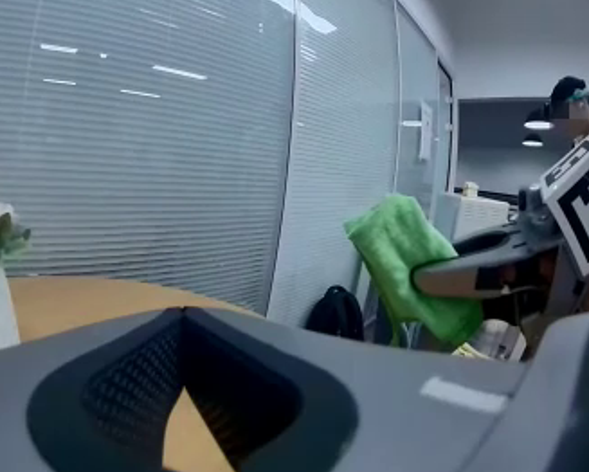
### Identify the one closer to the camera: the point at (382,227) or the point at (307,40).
When the point at (382,227) and the point at (307,40) are compared by distance to the camera, the closer is the point at (382,227).

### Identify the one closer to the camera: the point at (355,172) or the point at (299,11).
When the point at (355,172) and the point at (299,11) are compared by distance to the camera, the closer is the point at (299,11).

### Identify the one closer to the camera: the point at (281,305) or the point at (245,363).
When the point at (281,305) and the point at (245,363) are compared by distance to the camera, the closer is the point at (245,363).

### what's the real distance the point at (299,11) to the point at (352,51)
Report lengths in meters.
The real-world distance between the point at (299,11) and the point at (352,51) is approximately 0.44 m.

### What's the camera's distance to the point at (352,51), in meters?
In this image, the depth of the point at (352,51) is roughly 1.31 m.

